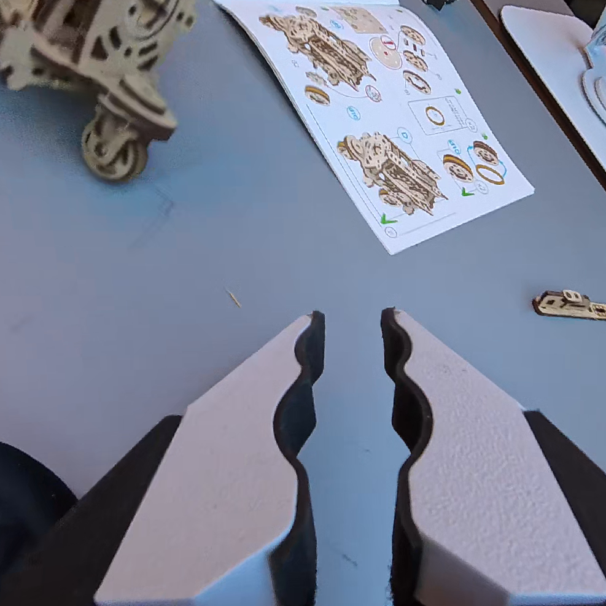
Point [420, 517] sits 0.07 m from the camera.
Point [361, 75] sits 0.28 m from the camera.
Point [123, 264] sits 0.18 m from the camera.
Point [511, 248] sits 0.27 m from the camera.
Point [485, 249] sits 0.26 m from the camera.
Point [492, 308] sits 0.24 m from the camera.
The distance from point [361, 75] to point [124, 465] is 0.25 m.
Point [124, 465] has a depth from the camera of 0.09 m.
